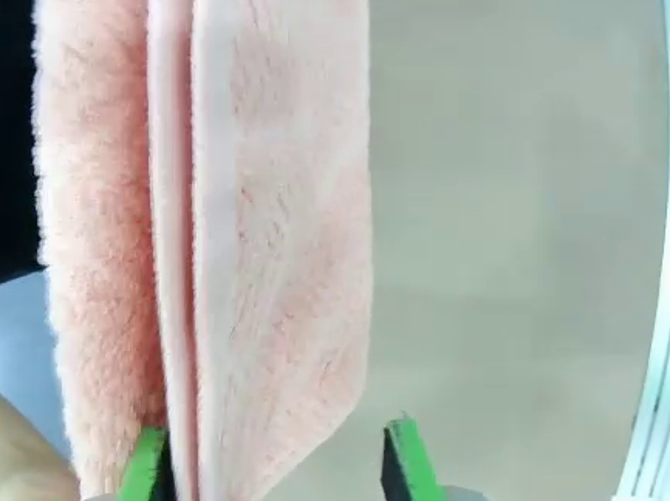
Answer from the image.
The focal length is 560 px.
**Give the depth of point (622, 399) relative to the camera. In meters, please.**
0.541m

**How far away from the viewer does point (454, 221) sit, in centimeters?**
55.9cm

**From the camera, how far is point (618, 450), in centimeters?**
54.6cm

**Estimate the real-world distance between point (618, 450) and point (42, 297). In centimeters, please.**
176.4cm

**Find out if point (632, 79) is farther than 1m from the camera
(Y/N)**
N

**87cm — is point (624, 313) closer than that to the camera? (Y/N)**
Y

